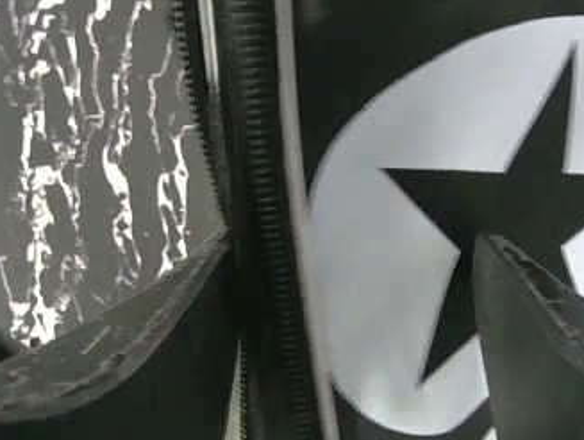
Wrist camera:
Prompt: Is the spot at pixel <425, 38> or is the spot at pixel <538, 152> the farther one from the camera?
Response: the spot at pixel <538, 152>

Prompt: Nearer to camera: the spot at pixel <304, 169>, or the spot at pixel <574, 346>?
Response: the spot at pixel <574, 346>

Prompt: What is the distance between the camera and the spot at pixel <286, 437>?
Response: 0.128 metres

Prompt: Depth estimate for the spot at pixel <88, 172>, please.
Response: 0.498 metres

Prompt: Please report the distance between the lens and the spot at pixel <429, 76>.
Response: 0.114 metres

